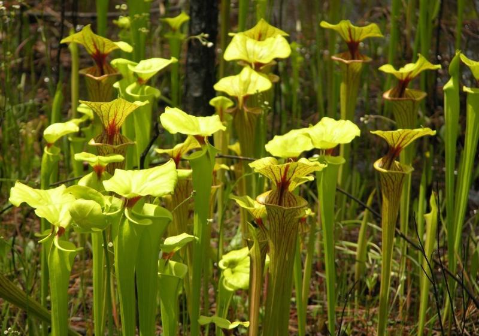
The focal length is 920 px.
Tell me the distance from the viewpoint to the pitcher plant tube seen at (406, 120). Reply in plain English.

Roughly 180 cm.

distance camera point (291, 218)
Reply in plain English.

Roughly 146 cm.

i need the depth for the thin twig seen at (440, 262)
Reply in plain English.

Estimated at 155 cm.

